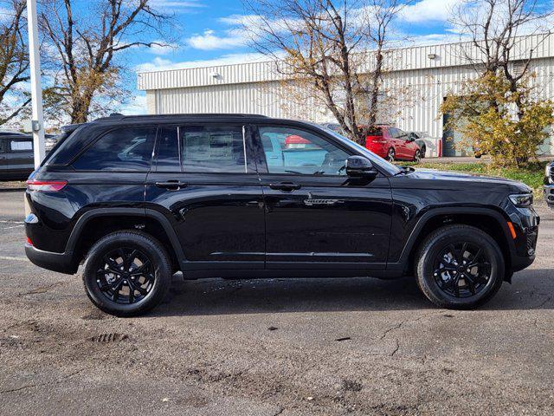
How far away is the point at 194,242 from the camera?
5254 mm

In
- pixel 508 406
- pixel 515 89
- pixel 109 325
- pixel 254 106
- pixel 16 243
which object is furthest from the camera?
pixel 254 106

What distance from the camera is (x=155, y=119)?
215 inches

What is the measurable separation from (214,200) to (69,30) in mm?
24410

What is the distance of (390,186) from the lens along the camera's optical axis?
17.2ft

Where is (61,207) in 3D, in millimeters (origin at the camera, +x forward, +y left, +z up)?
(5258, 1932, 4)

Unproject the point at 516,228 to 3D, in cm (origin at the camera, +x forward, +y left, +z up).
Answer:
(529, -216, -18)

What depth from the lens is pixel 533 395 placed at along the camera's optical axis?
351 cm

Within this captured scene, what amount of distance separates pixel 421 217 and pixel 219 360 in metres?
2.23

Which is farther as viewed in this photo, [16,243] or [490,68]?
[490,68]

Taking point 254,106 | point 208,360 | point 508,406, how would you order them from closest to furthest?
1. point 508,406
2. point 208,360
3. point 254,106

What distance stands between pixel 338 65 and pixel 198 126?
1430 cm

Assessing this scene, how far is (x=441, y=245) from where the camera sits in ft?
17.2

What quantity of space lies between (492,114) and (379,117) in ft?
15.0

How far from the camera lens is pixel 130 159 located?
5.38m

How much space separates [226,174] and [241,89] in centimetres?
3596

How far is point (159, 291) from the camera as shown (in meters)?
5.25

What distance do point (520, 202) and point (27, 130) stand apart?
41.5 ft

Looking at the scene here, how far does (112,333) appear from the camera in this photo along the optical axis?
488 centimetres

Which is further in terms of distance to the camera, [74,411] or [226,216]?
[226,216]

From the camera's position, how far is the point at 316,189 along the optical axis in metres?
5.20

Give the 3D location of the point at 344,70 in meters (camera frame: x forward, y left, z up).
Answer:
(18.81, -2.18, 4.41)
